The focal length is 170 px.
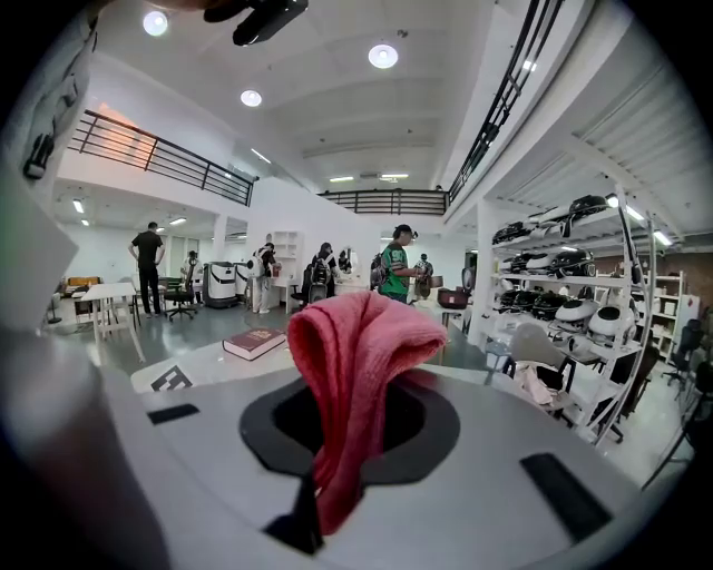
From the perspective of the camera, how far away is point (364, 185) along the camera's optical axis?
604.1 centimetres

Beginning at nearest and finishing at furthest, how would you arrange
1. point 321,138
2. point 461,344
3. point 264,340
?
point 264,340
point 461,344
point 321,138

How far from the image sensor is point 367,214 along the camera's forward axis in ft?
16.497

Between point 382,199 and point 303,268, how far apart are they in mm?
3253

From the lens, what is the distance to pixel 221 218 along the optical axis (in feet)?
11.627

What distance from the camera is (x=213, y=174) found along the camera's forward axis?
305.3 centimetres

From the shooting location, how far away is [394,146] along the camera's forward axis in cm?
472.6

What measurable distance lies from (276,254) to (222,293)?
1.616m

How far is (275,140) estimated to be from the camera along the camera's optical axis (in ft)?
14.049

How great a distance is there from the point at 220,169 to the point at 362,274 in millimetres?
4441

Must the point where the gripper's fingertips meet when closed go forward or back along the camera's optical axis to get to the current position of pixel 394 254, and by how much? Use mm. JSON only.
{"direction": "forward", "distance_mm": 1603}

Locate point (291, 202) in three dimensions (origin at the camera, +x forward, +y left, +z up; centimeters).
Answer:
(383.8, 157.9, 188.6)

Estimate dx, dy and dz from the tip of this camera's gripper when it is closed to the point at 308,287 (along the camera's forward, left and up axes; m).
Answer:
(3.721, 1.084, -0.173)

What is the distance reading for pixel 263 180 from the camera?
399.0 centimetres

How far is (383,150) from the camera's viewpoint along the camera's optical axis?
493.7 cm

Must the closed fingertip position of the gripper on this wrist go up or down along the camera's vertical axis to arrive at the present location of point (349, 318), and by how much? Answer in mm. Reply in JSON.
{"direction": "up", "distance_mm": 32}

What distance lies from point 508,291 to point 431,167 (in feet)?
17.594

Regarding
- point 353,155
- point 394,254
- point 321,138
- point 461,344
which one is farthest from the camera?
point 353,155

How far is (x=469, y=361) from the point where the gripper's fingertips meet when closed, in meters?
2.487

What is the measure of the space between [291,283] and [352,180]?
15.880 ft

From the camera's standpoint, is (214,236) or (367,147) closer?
(214,236)

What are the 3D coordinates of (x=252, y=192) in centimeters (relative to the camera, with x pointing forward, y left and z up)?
(402.7, 289.1, 242.4)

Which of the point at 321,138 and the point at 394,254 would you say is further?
the point at 321,138

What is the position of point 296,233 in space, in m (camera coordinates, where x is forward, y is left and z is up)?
(3.821, 1.380, 1.065)

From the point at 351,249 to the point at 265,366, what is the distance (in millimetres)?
3380

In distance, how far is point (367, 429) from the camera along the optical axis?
0.066 metres

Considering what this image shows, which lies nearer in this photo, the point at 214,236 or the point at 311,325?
the point at 311,325
